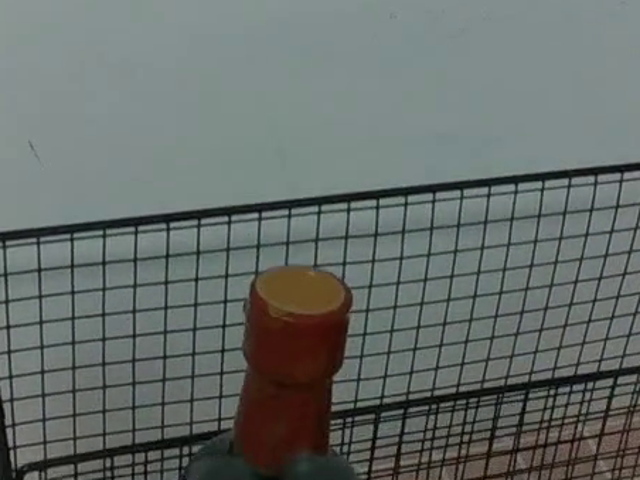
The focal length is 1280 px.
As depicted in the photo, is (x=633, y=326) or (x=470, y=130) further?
(x=633, y=326)

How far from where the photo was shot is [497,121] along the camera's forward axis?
0.634 meters

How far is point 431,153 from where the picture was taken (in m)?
0.628

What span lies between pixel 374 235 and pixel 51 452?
0.191 meters

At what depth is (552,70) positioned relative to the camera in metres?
0.630

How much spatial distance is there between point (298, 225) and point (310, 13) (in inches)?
4.14

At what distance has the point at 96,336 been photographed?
594 mm

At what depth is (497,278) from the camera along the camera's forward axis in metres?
0.681

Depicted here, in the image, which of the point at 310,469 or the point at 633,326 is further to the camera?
the point at 633,326

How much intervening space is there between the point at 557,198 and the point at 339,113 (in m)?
0.139

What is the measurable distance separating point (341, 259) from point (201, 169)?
93mm

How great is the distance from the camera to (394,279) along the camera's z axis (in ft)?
2.136

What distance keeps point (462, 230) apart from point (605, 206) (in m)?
0.079

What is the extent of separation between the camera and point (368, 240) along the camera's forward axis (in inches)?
24.80

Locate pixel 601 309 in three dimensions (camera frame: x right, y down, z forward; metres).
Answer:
(0.156, 0.039, 0.724)

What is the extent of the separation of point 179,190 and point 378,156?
0.100m

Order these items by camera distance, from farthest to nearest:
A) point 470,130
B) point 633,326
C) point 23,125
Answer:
1. point 633,326
2. point 470,130
3. point 23,125

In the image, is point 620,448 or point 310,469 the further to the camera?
point 620,448

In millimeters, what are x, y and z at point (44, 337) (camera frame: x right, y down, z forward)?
(-126, 45, 581)

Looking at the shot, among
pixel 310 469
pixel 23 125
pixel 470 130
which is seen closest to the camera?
pixel 310 469

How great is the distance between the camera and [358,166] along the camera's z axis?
0.615 m

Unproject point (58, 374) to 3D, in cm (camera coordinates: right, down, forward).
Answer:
(-12.3, 6.4, 59.8)

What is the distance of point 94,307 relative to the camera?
0.584 meters
